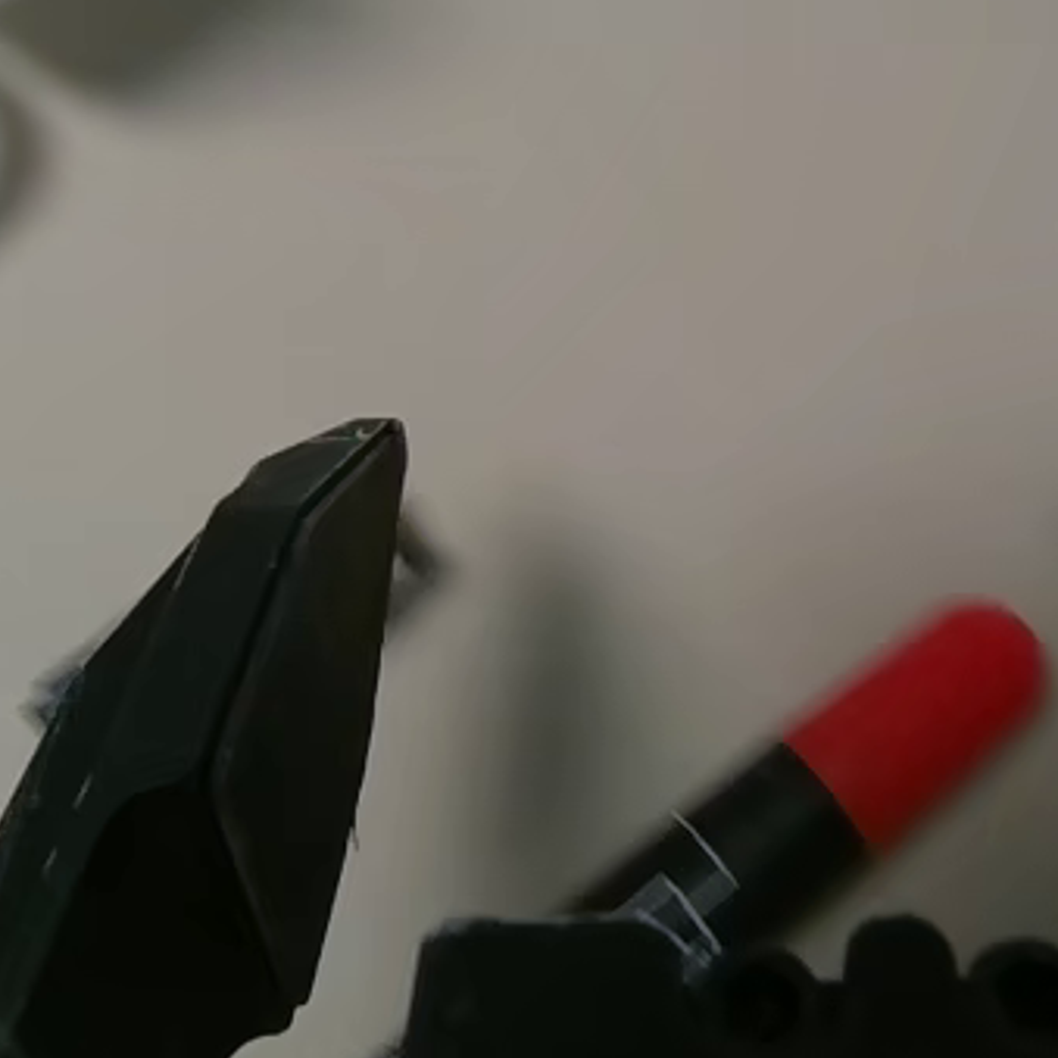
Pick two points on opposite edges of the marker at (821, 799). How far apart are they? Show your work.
Real size ~ 1.5 cm
Edges: (777, 742), (869, 861)
Size in pixels = sqrt((869 - 777)**2 + (861 - 742)**2) = 150 px
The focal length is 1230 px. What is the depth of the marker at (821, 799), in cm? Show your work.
Depth = focal length * real size / size in pixels = 1230 * 1.5 / 150 = 12.3 cm
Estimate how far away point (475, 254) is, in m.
0.165
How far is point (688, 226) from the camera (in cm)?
16.7
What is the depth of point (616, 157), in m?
0.170
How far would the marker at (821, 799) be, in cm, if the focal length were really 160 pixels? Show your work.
Depth = focal length * real size / size in pixels = 160 * 1.5 / 150 = 1.6 cm
